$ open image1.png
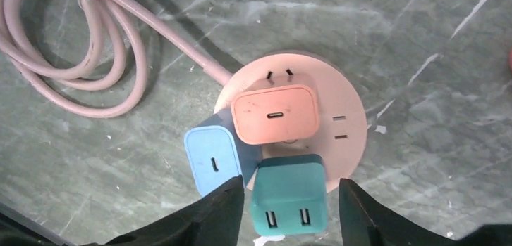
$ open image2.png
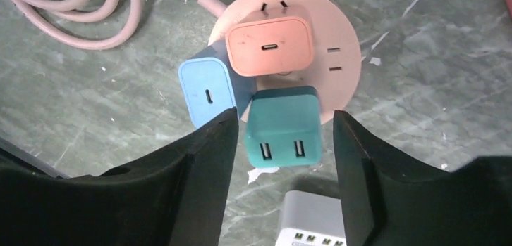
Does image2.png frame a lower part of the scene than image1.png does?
yes

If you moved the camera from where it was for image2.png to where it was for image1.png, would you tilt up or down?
up

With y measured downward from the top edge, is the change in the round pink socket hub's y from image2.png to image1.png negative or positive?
positive

